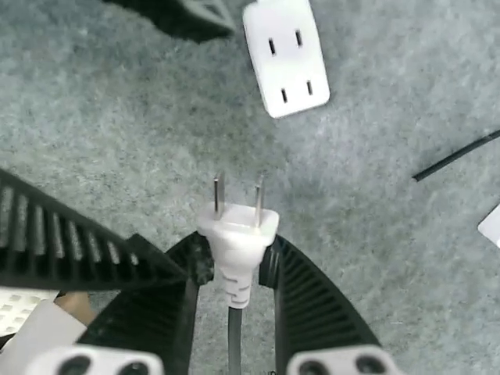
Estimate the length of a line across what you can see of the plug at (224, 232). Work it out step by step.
Physical size ~ 2.4 cm
Edges: (198, 222), (265, 249)
Apparent size = sqrt((265 - 198)**2 + (249 - 222)**2) = 72 px
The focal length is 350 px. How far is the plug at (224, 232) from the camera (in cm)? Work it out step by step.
Distance = focal length * physical size / apparent size = 350 * 2.4 / 72 = 11.7 cm
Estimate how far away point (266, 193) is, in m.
0.193
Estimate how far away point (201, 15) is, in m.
0.079
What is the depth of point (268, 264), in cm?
11.6
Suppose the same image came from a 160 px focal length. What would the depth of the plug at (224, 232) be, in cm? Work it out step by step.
Distance = focal length * physical size / apparent size = 160 * 2.4 / 72 = 5.3 cm
